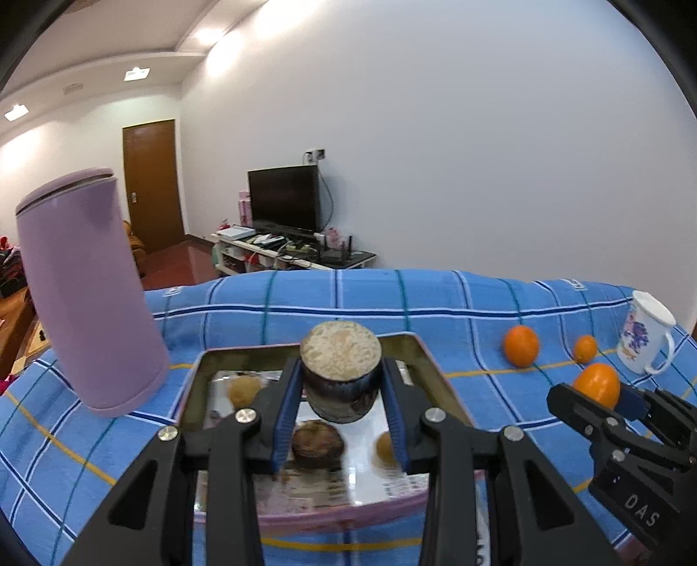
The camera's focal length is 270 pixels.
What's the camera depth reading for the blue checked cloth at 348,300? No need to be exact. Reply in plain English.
About 30 centimeters from the camera.

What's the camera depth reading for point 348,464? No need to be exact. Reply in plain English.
About 17 centimeters from the camera.

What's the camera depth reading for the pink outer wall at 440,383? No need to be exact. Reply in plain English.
About 19 centimeters from the camera.

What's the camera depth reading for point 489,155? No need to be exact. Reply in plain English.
About 97 centimeters from the camera.

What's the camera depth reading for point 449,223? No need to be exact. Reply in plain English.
About 125 centimeters from the camera.

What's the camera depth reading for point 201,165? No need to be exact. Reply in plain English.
About 276 centimeters from the camera.

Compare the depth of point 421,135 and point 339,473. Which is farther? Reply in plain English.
My answer is point 421,135.

